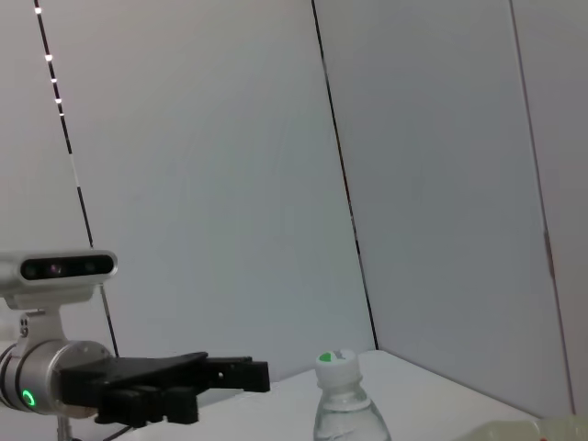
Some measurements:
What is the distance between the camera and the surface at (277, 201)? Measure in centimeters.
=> around 87.9 cm
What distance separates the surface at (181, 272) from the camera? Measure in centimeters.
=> around 83.4 cm
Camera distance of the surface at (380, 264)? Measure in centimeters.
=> around 87.6 cm
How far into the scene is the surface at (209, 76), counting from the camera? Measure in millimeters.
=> around 829 mm
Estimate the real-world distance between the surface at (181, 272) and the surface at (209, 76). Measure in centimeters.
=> around 29.5 cm
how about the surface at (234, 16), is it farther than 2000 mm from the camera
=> nope
